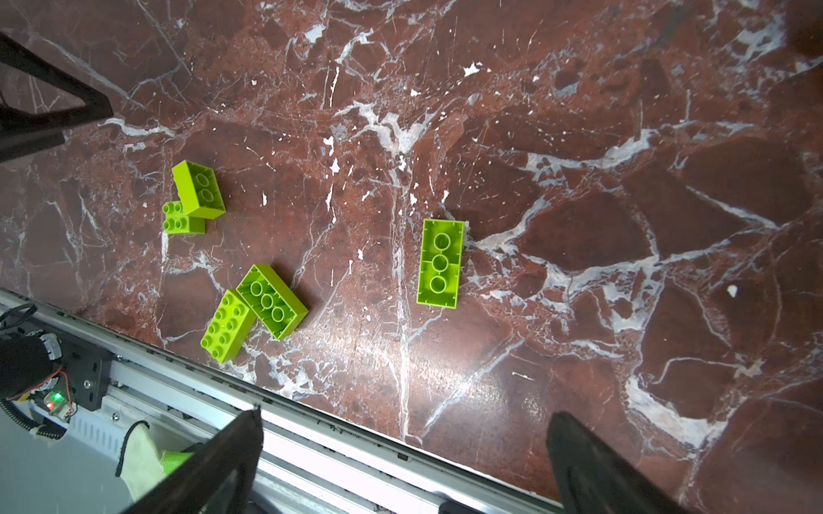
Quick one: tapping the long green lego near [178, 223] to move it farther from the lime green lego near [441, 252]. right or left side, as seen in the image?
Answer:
right
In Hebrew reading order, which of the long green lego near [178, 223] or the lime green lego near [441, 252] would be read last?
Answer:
the long green lego
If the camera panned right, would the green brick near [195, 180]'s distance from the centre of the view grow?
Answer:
yes
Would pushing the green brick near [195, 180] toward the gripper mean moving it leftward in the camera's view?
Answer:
no
